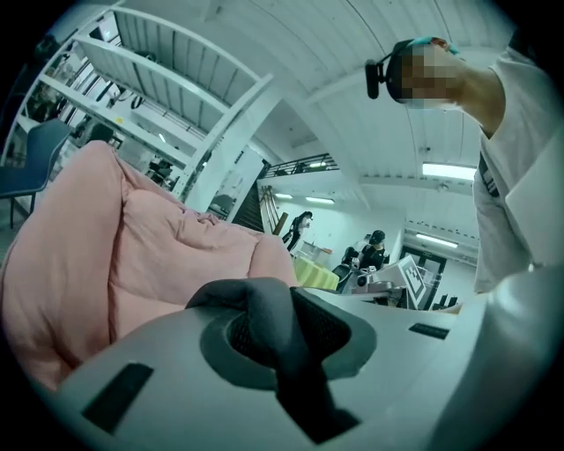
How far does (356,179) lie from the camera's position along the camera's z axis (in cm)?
270.3

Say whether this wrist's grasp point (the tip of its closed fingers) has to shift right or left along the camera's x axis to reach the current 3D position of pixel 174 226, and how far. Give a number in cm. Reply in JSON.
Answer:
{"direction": "left", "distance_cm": 23.2}

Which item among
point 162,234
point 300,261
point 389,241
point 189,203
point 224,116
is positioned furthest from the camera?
point 389,241

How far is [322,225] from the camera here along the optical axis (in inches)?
174.45

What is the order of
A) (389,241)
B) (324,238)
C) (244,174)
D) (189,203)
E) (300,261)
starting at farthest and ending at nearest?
(324,238) > (244,174) > (389,241) > (300,261) > (189,203)

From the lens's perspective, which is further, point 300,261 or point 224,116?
point 300,261

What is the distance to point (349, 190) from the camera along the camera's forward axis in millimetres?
3590

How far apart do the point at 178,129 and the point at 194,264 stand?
711.2cm

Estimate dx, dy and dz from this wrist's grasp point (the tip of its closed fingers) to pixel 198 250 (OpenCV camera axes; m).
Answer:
(-0.199, 0.010, 0.156)

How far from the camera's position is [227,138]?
1.14m

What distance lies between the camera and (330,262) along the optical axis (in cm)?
374.0

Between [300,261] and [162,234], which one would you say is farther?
[300,261]

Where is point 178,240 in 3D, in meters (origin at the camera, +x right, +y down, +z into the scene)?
(-0.220, 0.039, 0.234)

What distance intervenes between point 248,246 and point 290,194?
4.88 metres

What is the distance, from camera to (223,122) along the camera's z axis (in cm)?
70.9

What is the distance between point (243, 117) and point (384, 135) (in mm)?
2025

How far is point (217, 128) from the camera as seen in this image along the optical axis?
0.70 metres

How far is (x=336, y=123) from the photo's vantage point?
1.85 metres

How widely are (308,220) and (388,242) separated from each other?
7.070ft

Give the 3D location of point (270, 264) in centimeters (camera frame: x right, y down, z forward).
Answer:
(-4.4, 14.4, 43.7)

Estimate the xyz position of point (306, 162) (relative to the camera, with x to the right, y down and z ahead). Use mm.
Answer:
(888, -2397, 5017)

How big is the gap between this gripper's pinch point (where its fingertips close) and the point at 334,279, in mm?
1626

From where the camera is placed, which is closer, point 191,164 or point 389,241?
point 191,164

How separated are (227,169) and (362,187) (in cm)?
293.6

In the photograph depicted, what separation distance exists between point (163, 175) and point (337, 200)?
5.49 m

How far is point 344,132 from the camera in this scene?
6.373ft

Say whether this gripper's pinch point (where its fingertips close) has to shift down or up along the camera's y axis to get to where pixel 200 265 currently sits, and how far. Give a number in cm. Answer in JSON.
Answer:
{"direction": "down", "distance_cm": 4.2}
